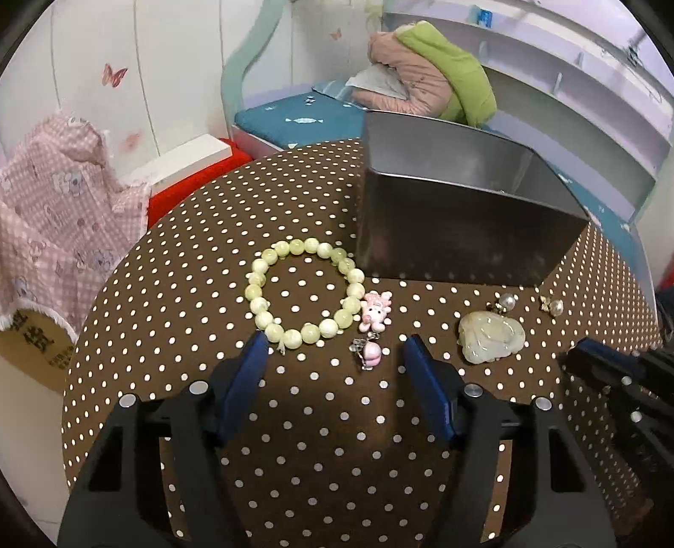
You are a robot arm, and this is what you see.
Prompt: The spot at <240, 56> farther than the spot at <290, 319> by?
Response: about 0.726 metres

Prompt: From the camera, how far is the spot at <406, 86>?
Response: about 0.923 metres

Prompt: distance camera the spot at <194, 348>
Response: about 0.120 metres

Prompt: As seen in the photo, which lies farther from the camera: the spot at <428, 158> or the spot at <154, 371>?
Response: the spot at <428, 158>

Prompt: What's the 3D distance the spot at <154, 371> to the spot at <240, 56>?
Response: about 1.375 metres

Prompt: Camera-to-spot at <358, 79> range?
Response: about 1.037 metres

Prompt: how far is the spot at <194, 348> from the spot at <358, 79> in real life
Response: about 1.376 metres

